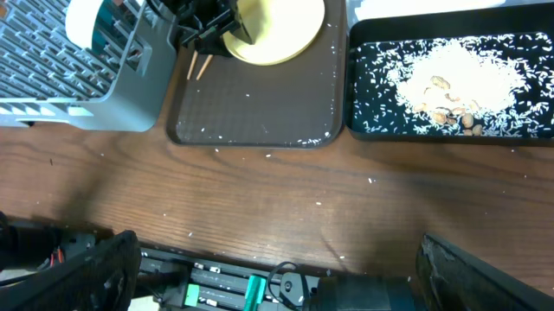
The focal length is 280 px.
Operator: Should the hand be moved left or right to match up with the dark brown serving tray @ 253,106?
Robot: The answer is left.
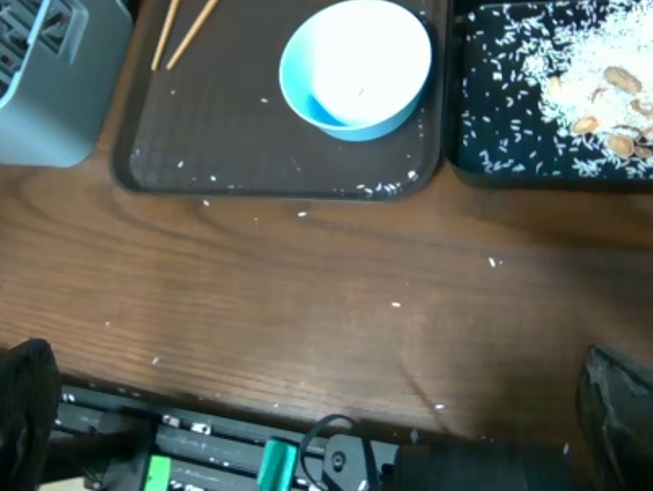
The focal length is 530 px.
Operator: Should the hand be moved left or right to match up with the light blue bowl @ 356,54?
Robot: The answer is right.
